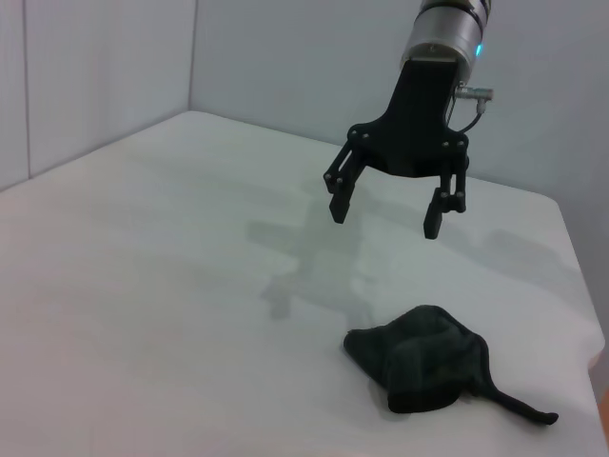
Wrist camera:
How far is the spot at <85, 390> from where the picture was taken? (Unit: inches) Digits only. 14.5
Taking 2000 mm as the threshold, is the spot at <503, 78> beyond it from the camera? no
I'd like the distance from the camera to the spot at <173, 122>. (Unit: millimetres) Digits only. 876
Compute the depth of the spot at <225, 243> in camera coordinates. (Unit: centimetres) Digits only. 56.9
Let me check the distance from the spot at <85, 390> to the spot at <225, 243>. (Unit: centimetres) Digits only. 22.8
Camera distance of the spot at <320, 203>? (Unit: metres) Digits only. 0.701
